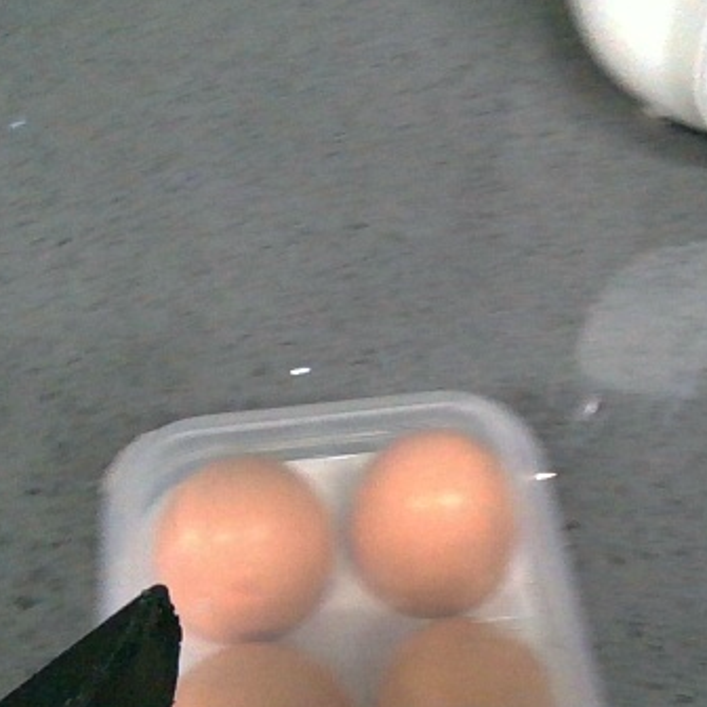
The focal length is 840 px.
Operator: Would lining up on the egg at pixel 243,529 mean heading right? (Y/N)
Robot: N
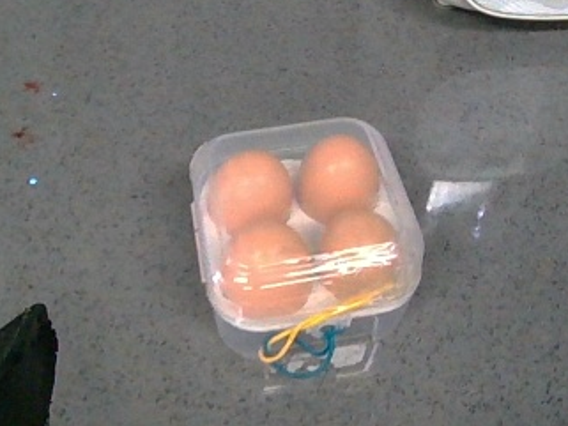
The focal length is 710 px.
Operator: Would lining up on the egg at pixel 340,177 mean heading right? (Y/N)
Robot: Y
